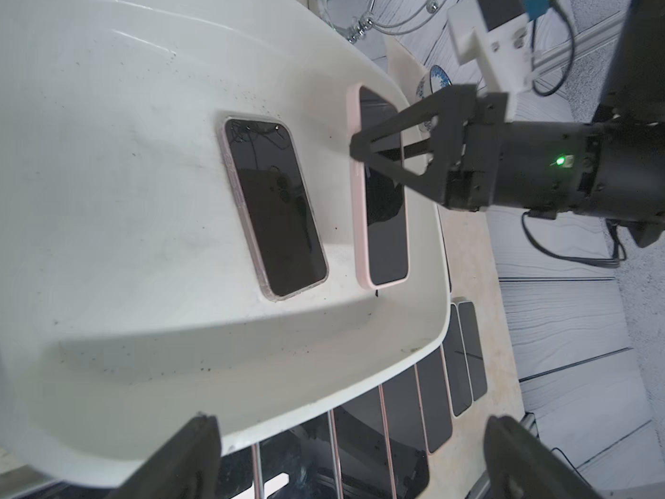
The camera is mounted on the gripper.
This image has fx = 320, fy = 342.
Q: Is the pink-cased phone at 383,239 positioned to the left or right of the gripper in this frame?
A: Confirmed: right.
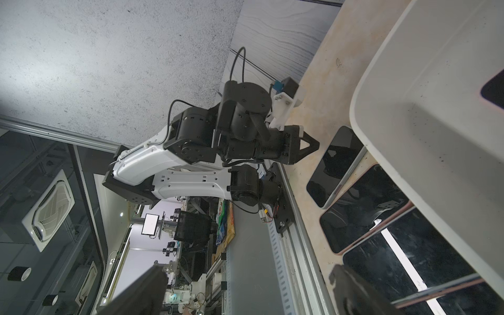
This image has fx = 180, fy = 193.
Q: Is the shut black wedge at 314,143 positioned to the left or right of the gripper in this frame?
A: Confirmed: right.
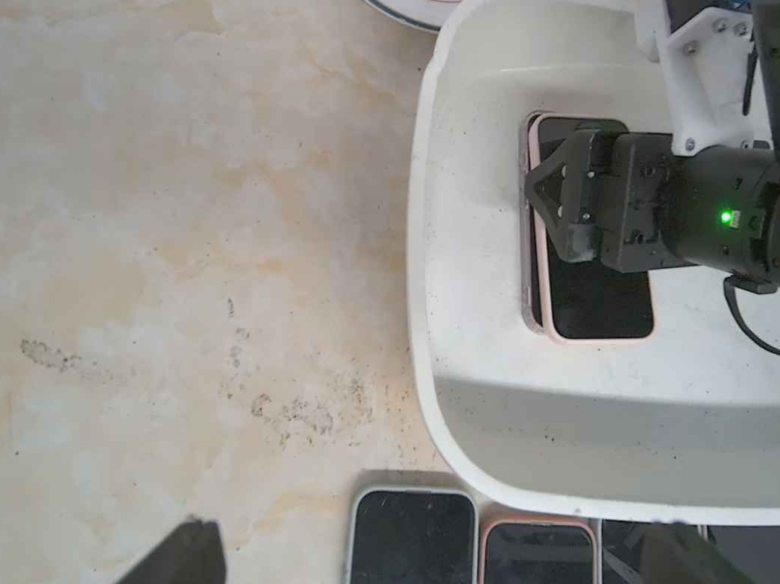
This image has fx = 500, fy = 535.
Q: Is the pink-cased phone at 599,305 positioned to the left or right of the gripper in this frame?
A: Confirmed: right.
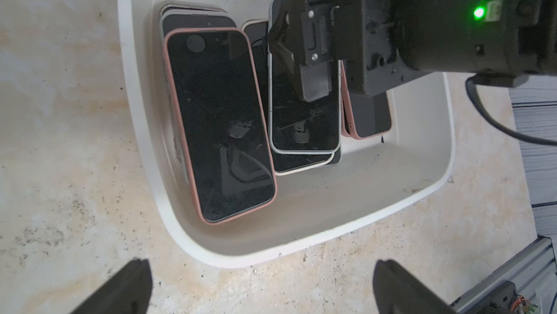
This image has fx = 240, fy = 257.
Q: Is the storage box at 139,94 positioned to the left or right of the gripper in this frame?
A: Confirmed: left.
